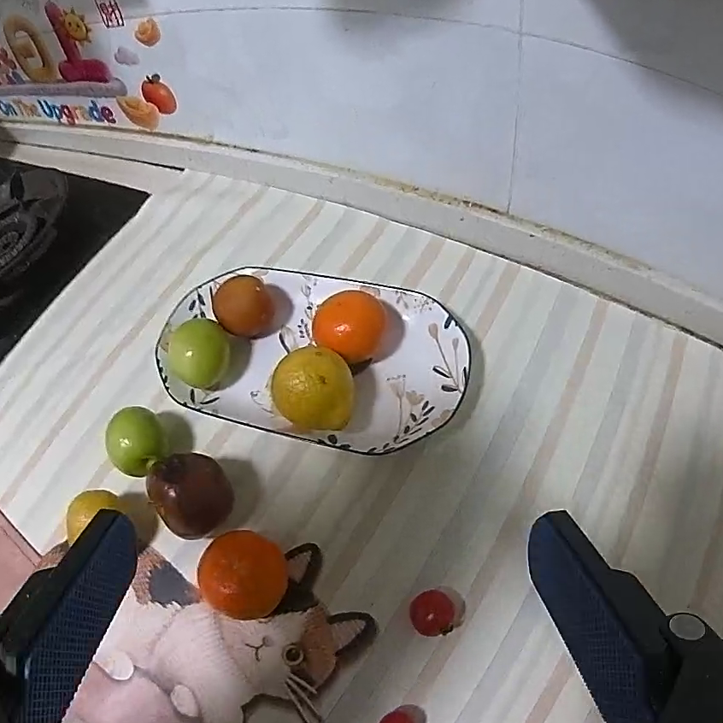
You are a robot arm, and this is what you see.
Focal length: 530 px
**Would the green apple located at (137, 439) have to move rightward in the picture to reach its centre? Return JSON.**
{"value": "yes"}

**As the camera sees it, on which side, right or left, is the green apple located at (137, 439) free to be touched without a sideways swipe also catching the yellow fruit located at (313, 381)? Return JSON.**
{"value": "left"}

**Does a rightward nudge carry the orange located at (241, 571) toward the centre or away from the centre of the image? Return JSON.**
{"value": "toward the centre"}

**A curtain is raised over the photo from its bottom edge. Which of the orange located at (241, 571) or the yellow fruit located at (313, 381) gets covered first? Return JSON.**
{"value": "the orange"}

